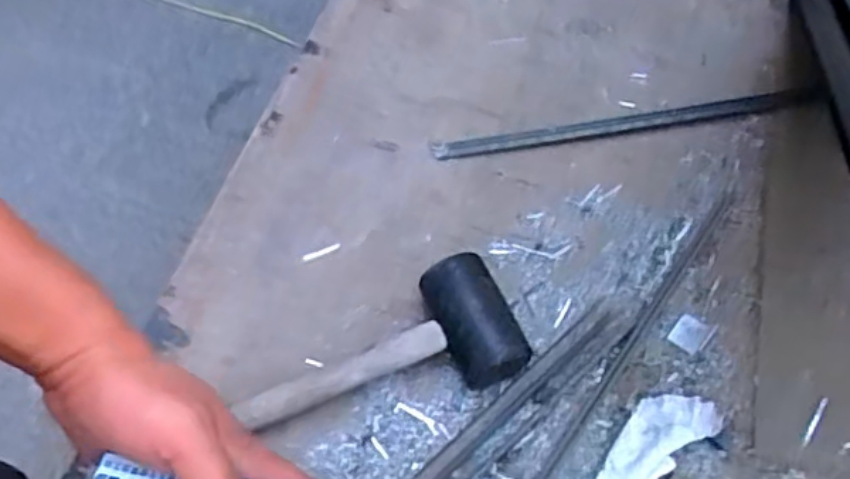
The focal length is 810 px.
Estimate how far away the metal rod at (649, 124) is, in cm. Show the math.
Edges: (432, 153), (815, 95)
Actual span ~ 36.9 cm
Span in the image = sqrt((815 - 432)**2 + (153 - 95)**2) = 387 px
Distance from the camera = focal length * actual span / span in the image = 810 * 36.9 / 387 = 77.2 cm
